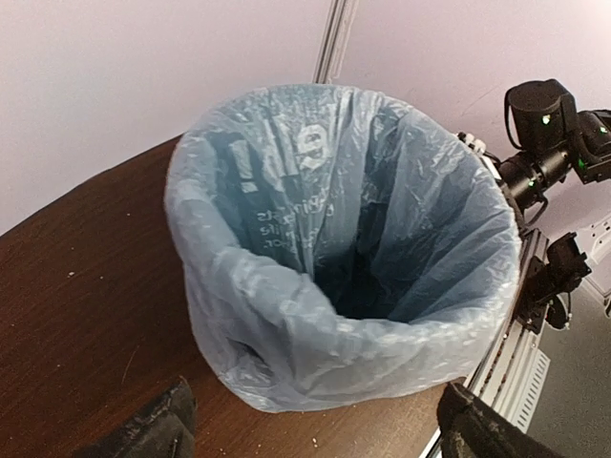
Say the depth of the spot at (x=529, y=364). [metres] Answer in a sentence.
From the lens, the spot at (x=529, y=364) is about 0.442 metres away.

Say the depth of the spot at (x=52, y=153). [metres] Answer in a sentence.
From the lens, the spot at (x=52, y=153) is about 0.411 metres away.

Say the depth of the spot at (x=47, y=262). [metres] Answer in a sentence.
From the lens, the spot at (x=47, y=262) is about 0.386 metres away.

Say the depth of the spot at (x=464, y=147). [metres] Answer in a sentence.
From the lens, the spot at (x=464, y=147) is about 0.239 metres away.

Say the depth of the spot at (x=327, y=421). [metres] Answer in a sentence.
From the lens, the spot at (x=327, y=421) is about 0.351 metres away.

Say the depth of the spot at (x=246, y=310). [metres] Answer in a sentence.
From the lens, the spot at (x=246, y=310) is about 0.139 metres away.

